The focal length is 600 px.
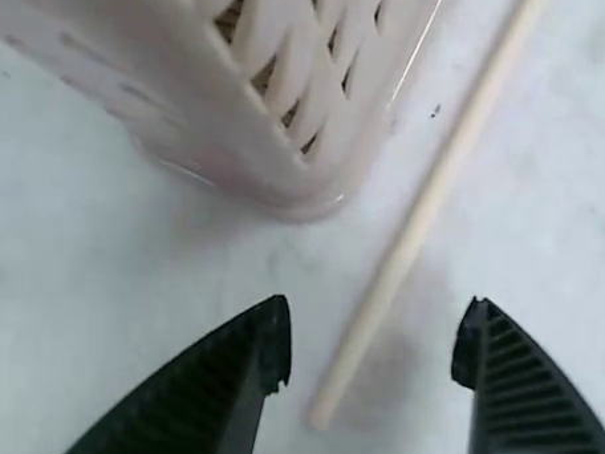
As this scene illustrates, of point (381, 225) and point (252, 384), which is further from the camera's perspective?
point (381, 225)

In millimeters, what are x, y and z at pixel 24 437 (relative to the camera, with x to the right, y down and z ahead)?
(-79, 60, 171)

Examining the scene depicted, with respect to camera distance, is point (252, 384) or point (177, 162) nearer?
point (252, 384)

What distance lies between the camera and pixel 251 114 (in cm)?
10.7

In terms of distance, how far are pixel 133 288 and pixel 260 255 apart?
0.130 feet

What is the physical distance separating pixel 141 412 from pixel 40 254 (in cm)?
10.7

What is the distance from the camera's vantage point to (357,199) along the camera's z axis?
0.535 ft

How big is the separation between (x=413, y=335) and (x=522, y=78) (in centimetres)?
7.3

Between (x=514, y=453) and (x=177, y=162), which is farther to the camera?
(x=177, y=162)

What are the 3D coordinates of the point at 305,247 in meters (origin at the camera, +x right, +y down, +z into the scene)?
(0.001, 0.006, 0.164)

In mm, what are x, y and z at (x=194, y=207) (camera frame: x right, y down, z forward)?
(-32, -6, 177)

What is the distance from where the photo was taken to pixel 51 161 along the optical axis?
0.640ft

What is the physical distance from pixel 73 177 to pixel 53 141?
0.016 metres

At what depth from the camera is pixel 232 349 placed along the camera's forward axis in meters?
0.115

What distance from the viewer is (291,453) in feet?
0.500

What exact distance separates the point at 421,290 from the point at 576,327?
0.122 ft

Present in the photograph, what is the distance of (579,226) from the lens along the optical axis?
5.79 inches

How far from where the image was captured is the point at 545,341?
0.469ft

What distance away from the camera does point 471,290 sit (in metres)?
0.150

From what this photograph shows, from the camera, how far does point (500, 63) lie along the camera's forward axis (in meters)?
0.161

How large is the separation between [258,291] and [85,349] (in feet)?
0.176
